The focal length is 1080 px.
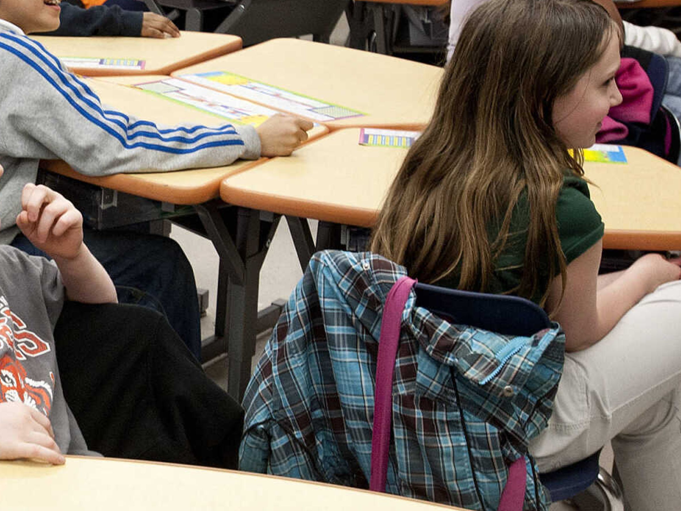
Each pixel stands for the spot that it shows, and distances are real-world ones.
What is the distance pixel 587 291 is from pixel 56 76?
2.98 ft

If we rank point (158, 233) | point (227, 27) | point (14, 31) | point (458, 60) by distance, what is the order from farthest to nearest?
point (227, 27), point (158, 233), point (14, 31), point (458, 60)

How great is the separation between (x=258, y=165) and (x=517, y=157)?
0.58 m

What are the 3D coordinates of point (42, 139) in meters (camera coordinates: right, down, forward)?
(-0.49, -0.19, 1.75)

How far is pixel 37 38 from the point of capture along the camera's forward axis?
257 centimetres

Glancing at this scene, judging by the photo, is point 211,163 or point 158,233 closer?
point 211,163

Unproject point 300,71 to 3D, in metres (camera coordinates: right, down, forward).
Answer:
(-0.09, -0.42, 2.45)

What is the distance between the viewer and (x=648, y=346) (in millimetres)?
1490

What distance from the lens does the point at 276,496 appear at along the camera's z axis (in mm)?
971

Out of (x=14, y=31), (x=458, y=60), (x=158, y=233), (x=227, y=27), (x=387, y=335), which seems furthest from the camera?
(x=227, y=27)

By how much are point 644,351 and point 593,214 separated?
0.23m

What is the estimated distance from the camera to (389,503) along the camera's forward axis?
0.98 meters

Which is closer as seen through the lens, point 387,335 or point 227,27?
point 387,335

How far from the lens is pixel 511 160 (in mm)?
1400

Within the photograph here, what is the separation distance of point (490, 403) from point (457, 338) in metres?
0.10

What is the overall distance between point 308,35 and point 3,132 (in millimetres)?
2859

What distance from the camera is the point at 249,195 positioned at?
68.1 inches

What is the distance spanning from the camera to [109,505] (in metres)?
0.94

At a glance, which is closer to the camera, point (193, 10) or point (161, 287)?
point (161, 287)

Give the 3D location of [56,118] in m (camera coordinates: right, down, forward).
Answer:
(-0.46, -0.22, 1.74)

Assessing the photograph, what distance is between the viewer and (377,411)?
1.28 meters

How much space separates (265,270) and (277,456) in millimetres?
1708

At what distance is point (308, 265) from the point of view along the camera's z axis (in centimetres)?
142
